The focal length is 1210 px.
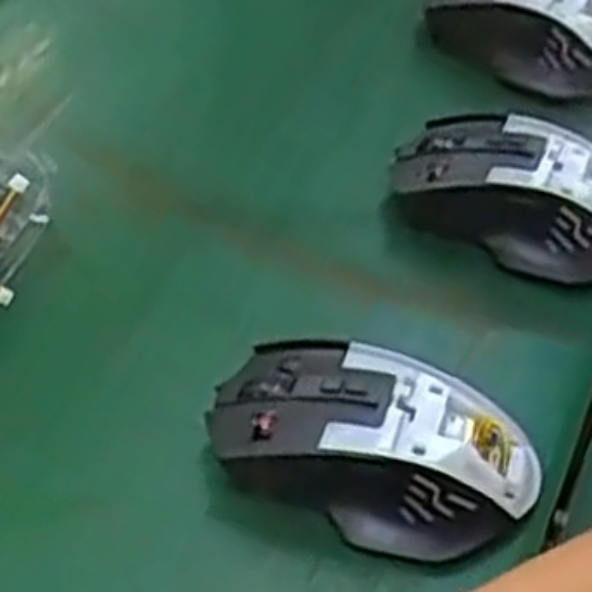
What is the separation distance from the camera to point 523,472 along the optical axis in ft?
1.379

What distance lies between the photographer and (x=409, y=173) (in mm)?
527

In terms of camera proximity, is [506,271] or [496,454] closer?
[496,454]

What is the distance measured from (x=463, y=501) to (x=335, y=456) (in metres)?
0.046

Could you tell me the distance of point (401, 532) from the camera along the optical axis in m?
0.404

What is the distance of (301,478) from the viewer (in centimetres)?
40.6

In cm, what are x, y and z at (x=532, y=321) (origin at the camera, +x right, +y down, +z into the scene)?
(10.1, 1.1, 51.2)

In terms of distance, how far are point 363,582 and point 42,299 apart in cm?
16.9

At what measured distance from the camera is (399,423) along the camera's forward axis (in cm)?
40.4

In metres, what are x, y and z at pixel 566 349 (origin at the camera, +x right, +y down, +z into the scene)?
(0.116, 0.023, 0.510)

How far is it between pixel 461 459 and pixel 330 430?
0.151ft

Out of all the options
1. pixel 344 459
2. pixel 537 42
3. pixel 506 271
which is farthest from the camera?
pixel 537 42

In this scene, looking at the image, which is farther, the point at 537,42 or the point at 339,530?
the point at 537,42

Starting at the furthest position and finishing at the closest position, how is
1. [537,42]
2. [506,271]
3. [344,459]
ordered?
[537,42] → [506,271] → [344,459]

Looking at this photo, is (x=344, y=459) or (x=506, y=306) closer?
(x=344, y=459)

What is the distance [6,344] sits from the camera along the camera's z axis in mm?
466

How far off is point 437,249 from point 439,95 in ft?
0.446

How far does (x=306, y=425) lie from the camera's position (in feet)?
1.335

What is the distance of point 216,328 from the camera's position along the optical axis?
0.471 m

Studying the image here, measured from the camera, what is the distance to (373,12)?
114.8 cm

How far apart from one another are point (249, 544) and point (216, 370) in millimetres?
72

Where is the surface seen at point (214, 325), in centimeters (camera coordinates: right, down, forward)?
(-3.2, 1.2, 47.2)

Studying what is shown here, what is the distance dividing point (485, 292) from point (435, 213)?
40 mm
